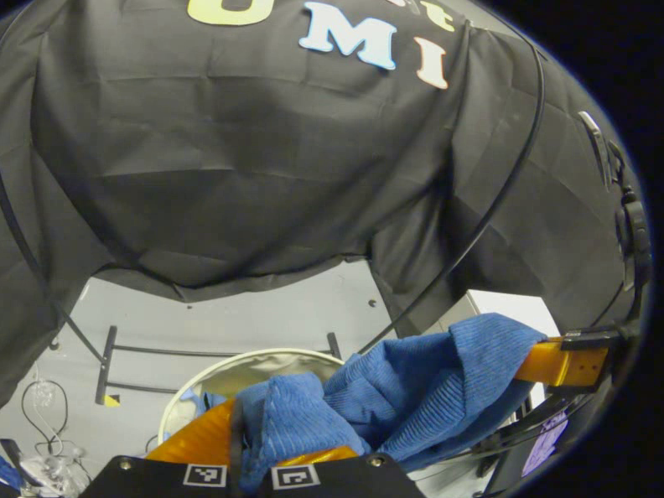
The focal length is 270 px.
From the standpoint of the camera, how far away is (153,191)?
27.15 inches

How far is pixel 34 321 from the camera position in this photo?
1.491 ft

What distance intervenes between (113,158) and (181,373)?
0.869m

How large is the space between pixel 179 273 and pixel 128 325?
31.6 cm

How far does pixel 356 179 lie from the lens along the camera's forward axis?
96.0 cm

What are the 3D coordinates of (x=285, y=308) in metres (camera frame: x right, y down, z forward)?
(-0.184, 0.275, 1.059)

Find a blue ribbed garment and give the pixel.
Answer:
(386, 394)

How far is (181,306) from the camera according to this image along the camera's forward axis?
88.4 cm

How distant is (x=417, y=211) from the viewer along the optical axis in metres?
1.255

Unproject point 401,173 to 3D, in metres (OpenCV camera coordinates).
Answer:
(0.291, -0.332, 1.011)

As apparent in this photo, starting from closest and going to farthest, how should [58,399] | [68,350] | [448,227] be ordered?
[58,399] < [68,350] < [448,227]

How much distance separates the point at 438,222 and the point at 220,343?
114.3 cm

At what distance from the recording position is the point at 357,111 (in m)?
0.777

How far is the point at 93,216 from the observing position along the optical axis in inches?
25.64

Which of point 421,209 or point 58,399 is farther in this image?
point 421,209

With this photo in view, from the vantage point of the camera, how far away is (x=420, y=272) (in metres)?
1.313

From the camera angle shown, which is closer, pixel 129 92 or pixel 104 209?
pixel 129 92

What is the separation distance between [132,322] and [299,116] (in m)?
1.017
